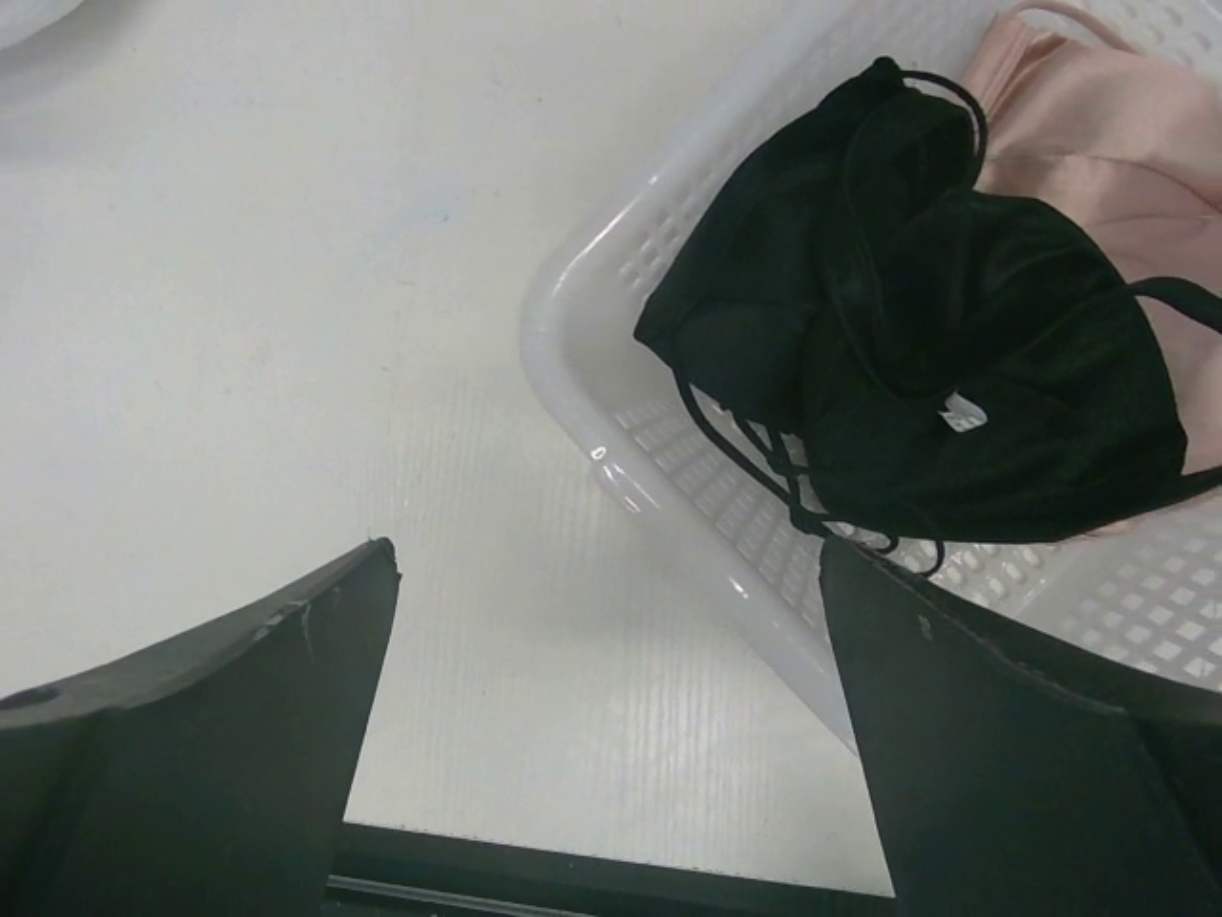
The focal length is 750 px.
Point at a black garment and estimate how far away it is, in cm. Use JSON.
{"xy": [854, 297], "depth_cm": 24.9}
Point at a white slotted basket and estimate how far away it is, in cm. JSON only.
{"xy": [1135, 597], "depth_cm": 28.5}
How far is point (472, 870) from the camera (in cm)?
35.6
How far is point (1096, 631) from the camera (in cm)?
28.6
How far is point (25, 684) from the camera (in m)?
0.392
